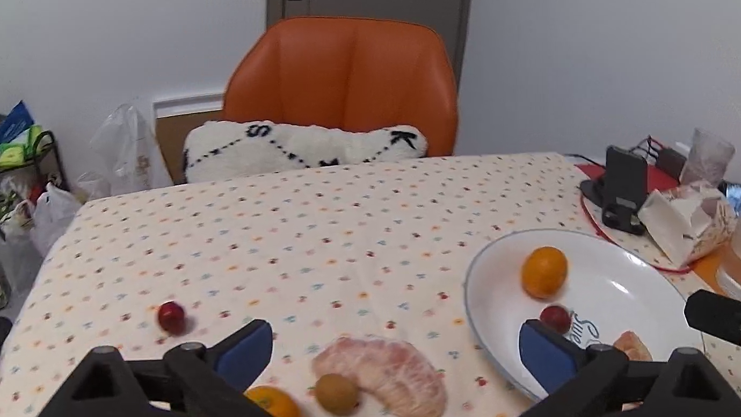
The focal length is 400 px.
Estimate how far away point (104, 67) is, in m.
1.203
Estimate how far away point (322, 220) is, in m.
0.406
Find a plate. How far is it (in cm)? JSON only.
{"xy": [615, 293], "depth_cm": 32.4}
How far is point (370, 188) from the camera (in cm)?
46.7
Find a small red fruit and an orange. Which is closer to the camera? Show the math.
Small red fruit: at (170, 315), depth ≈ 25.4 cm
Orange: at (546, 266), depth ≈ 30.8 cm
Depths: 25.4 < 30.8
Closer to the camera: small red fruit
